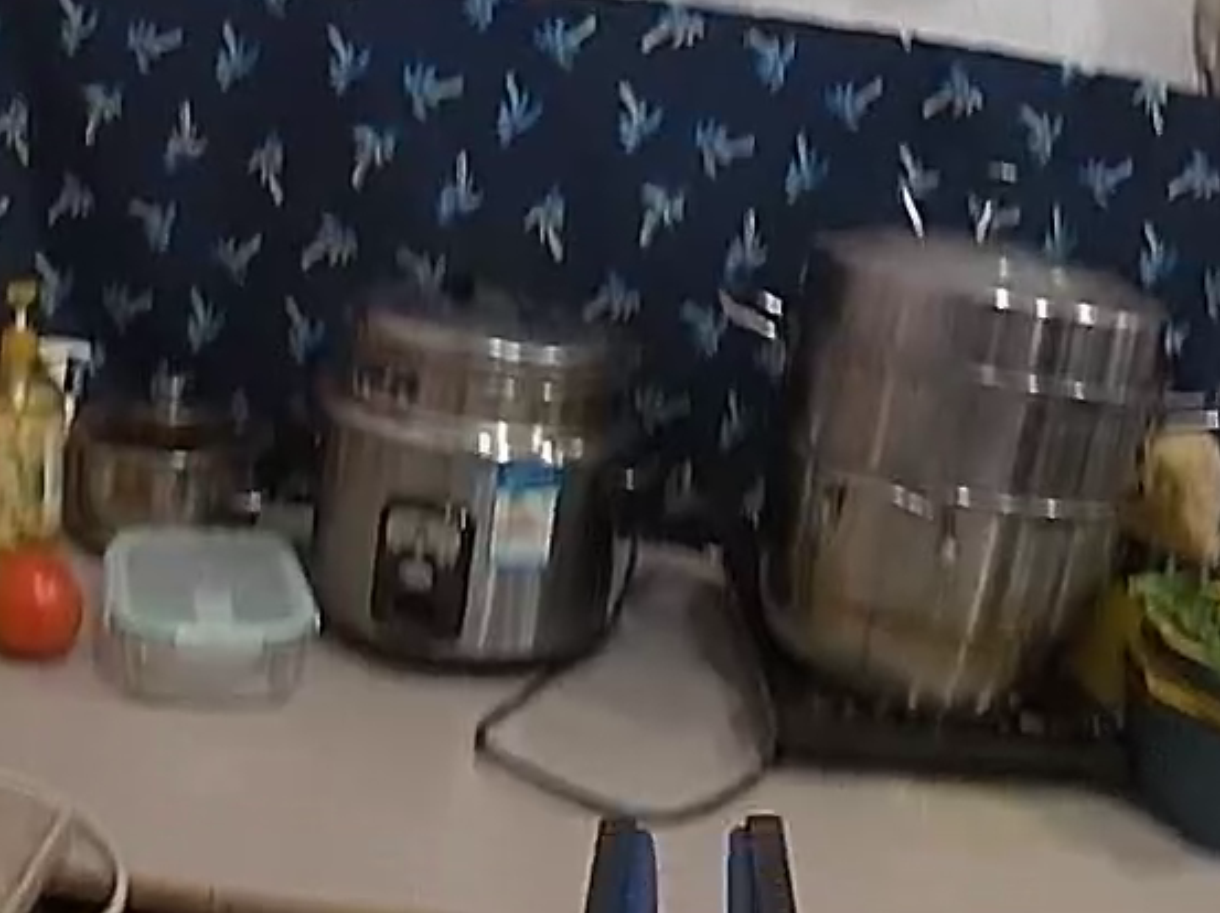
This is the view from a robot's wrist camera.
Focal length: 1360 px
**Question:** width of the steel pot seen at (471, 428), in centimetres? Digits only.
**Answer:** 22.6

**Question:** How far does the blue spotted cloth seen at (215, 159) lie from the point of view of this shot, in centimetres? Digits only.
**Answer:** 116.1

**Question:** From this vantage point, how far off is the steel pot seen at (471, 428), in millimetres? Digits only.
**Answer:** 959

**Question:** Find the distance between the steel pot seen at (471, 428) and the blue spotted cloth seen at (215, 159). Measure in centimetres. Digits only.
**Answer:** 43.1

